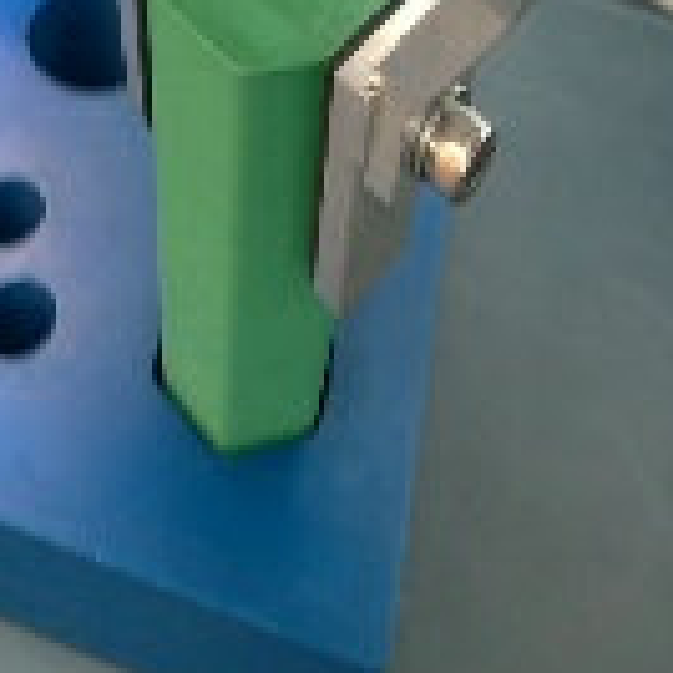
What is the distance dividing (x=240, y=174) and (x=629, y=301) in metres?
0.193

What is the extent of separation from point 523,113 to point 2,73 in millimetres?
195

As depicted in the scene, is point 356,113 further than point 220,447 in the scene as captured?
No

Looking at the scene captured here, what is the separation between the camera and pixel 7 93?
0.215 metres

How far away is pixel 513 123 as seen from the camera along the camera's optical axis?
0.313m

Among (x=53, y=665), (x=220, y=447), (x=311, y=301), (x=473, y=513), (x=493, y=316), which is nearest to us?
(x=311, y=301)

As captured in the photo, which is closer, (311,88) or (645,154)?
(311,88)

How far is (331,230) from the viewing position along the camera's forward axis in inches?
5.18

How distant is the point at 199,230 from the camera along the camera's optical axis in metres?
0.140

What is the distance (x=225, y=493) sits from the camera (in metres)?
0.171

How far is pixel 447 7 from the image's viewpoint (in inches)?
4.36

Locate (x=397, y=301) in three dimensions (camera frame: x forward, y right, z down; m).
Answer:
(0.202, 0.015, -0.007)

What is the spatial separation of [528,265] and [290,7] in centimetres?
17.6

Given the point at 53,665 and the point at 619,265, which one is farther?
the point at 619,265

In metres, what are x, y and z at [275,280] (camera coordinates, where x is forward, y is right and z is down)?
(0.145, -0.011, -0.008)

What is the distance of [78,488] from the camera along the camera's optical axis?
16.6cm

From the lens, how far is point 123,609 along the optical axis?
0.570ft

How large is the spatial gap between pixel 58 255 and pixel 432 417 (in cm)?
11.9

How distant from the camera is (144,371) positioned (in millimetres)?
181

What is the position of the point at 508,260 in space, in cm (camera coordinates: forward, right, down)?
(28.2, 5.8, -2.0)

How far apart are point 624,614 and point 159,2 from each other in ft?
0.590

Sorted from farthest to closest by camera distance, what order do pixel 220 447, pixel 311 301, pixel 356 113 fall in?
1. pixel 220 447
2. pixel 311 301
3. pixel 356 113

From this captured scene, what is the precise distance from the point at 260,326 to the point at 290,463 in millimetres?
35
